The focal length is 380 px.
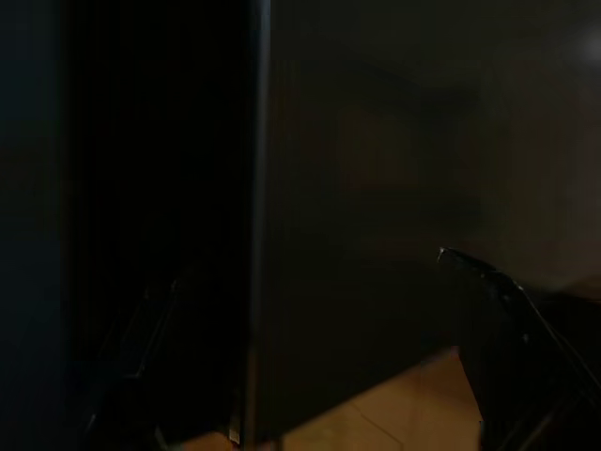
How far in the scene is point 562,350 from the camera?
0.216 ft

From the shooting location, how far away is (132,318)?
0.077 meters

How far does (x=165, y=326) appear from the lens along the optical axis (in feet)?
0.247

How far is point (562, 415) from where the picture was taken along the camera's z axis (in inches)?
2.43

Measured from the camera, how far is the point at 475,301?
86 millimetres
